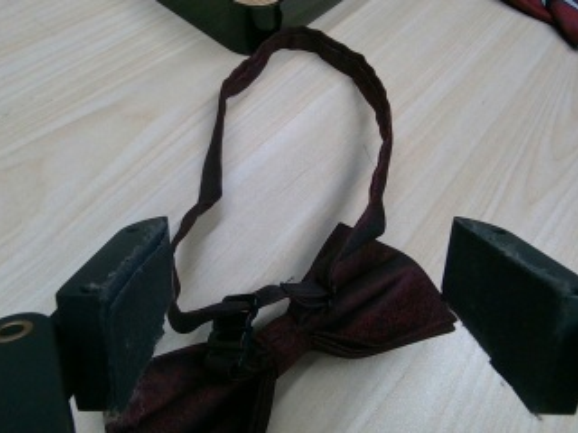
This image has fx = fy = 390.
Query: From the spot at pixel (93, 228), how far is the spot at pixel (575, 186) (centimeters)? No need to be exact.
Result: Roughly 24 cm in a straight line.
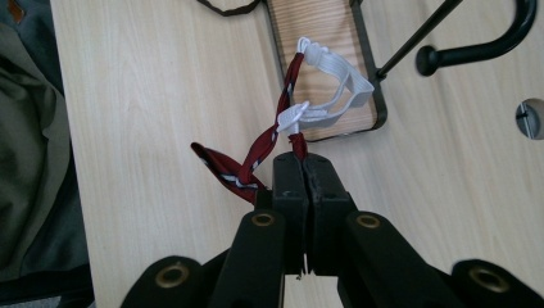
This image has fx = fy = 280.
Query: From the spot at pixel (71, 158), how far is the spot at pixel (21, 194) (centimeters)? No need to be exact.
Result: Roughly 7 cm in a straight line.
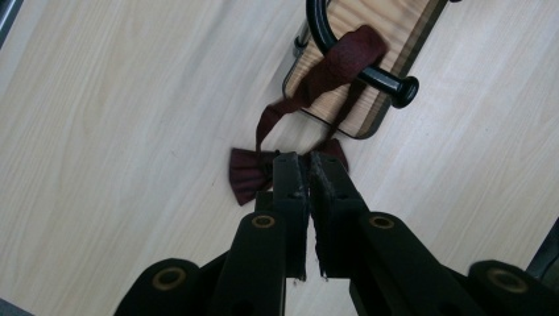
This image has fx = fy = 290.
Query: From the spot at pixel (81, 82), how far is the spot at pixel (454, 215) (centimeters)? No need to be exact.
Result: Roughly 42 cm in a straight line.
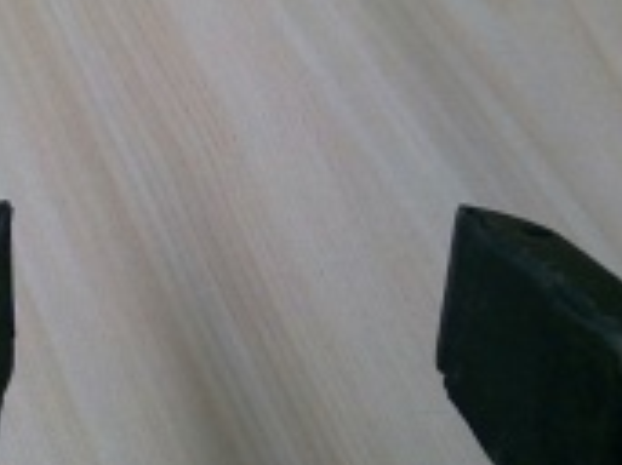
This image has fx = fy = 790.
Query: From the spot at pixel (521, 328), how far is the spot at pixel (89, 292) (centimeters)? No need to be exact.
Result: Roughly 11 cm in a straight line.
